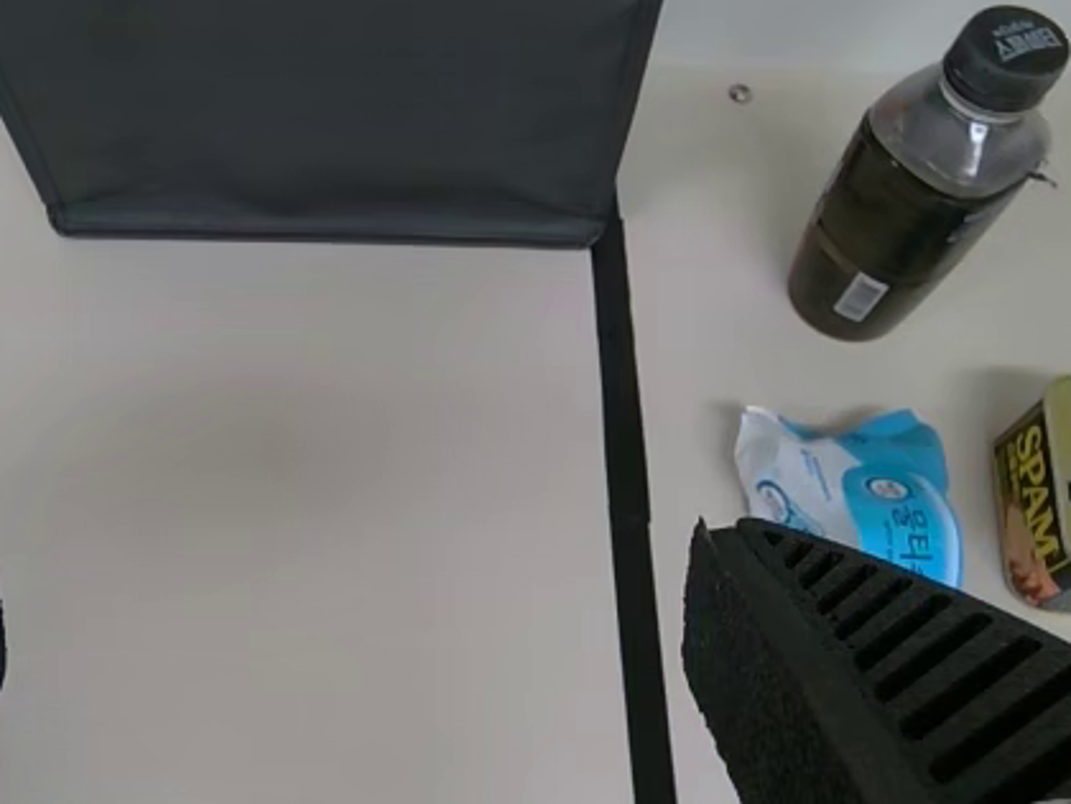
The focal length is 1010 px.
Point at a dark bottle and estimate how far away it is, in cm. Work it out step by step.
Location: (949, 144)
Endpoints: (802, 316), (1052, 23)
Apparent size = sqrt((1052 - 802)^2 + (316 - 23)^2) = 385 px
Physical size ≈ 16.8 cm
Depth = focal length * physical size / apparent size = 1010 * 16.8 / 385 = 44.1 cm
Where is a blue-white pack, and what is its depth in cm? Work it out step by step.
Location: (863, 488)
Endpoints: (747, 495), (944, 499)
Apparent size = sqrt((944 - 747)^2 + (499 - 495)^2) = 197 px
Physical size ≈ 8.1 cm
Depth = focal length * physical size / apparent size = 1010 * 8.1 / 197 = 41.5 cm
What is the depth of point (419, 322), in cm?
51.5
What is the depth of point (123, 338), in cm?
50.8
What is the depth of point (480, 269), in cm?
52.9
